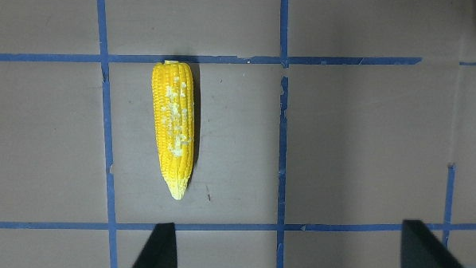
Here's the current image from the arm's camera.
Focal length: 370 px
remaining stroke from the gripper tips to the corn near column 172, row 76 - 0.294 m.
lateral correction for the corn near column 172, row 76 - Left.
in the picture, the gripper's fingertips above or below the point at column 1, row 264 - Above.
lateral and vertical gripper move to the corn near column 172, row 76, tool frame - 0.117 m left, 0.050 m up.
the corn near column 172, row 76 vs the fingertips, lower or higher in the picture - Higher.
